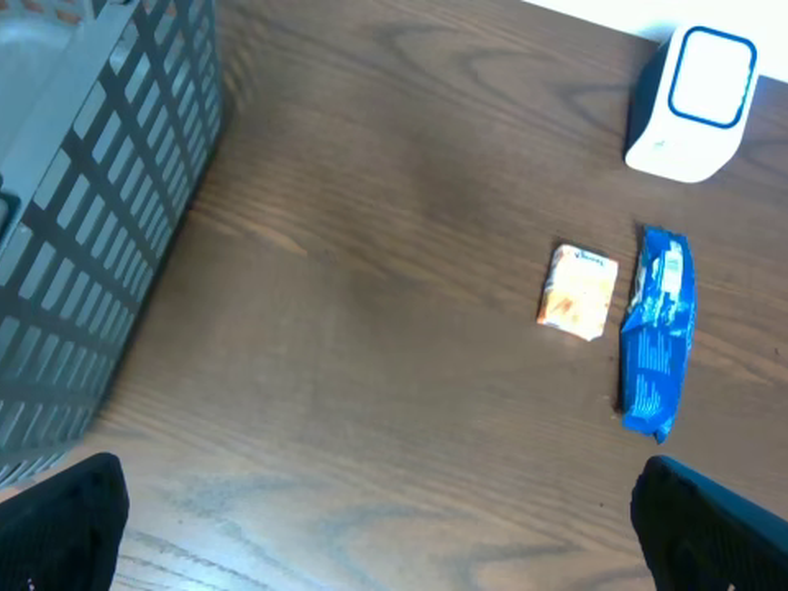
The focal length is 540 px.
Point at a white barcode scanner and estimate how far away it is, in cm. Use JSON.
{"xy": [691, 97], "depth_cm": 48.2}
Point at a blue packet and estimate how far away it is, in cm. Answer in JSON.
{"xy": [662, 309], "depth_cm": 47.2}
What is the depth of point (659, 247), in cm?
48.8
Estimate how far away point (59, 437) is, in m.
0.35
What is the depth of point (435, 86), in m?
0.54
